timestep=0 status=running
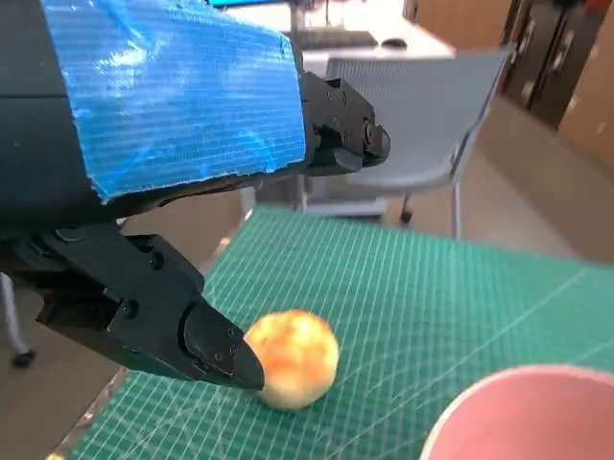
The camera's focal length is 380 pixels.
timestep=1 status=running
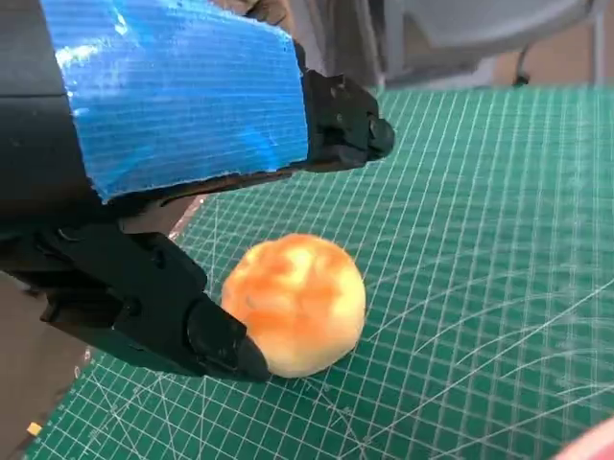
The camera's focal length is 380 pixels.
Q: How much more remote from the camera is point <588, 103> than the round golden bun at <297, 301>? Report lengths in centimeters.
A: ~8.7 centimeters.
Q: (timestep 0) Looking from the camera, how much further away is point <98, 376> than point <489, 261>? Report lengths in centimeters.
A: ~69.8 centimeters.
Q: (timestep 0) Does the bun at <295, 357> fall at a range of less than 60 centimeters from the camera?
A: Yes.
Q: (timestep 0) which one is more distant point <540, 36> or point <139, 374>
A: Point <540, 36>.
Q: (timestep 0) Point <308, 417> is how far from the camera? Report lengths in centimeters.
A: ~28.4 centimeters.
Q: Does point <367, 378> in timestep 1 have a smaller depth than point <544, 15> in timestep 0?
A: Yes.
